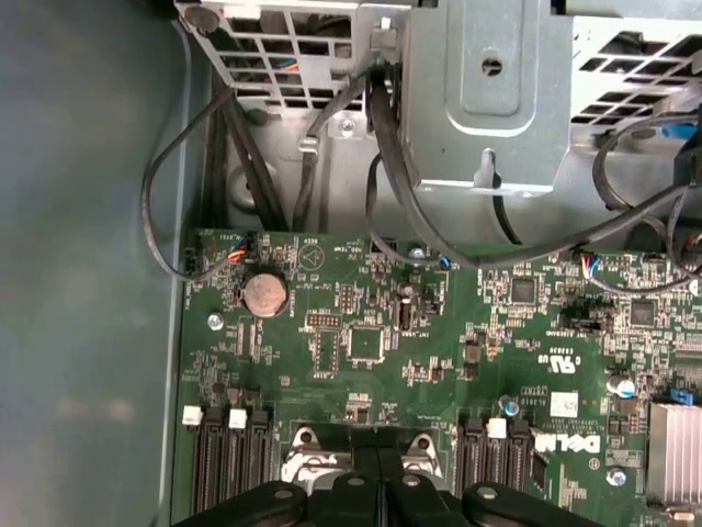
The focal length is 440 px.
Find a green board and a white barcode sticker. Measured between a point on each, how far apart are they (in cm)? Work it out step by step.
Green board: pixel (486, 337), depth ≈ 20.7 cm
White barcode sticker: pixel (564, 401), depth ≈ 20.6 cm
Offset in the image plane ≈ 4.8 cm
Depth offset = 20.7 − 20.6 = 0.1 cm
Straight-line distance = √(offset in the image plane² + depth offset²) = √(4.8² + 0.1²) = 4.8 cm
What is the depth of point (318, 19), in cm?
14.0
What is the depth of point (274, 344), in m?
0.208
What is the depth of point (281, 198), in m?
0.227
